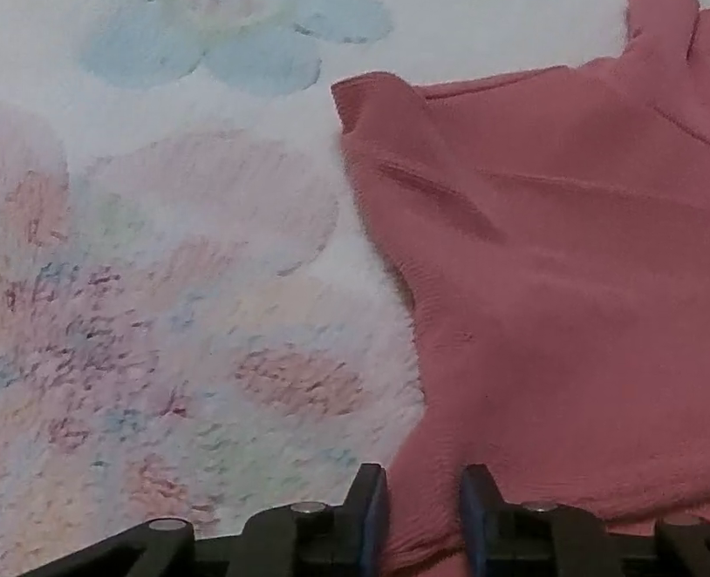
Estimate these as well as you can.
Give the 3D distance separating the point at (x=636, y=99) and the point at (x=576, y=17). Measure in mm.
Answer:
90 millimeters.
Of the two, the point at (x=125, y=554) and the point at (x=636, y=99), which is closest to the camera?
Answer:
The point at (x=125, y=554).
Compute the depth of the point at (x=85, y=56) in camera coordinates. Measure in mm.
Answer:
266 millimeters.
